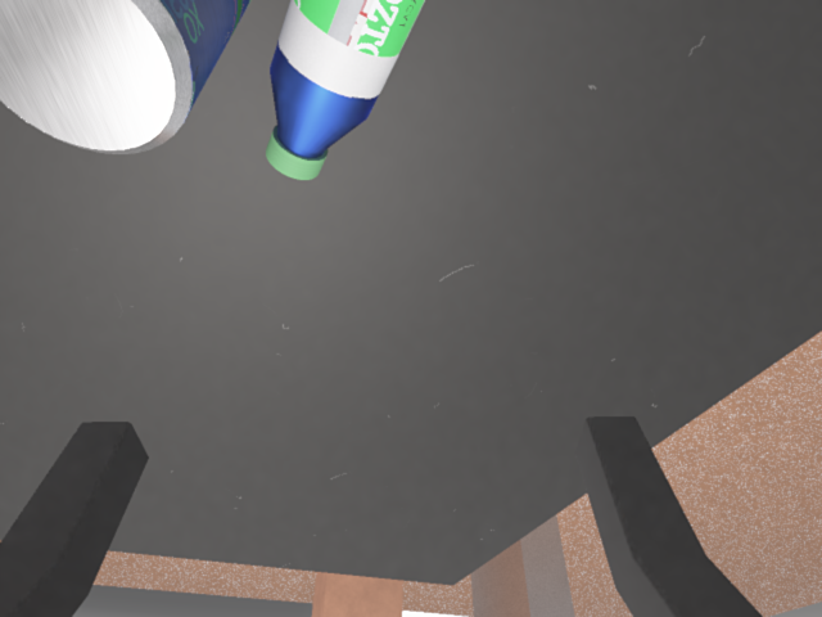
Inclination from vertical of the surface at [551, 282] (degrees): 90
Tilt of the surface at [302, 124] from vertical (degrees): 65
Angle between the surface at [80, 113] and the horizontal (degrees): 0
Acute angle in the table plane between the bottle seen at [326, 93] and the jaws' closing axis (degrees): 63
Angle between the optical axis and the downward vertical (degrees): 48
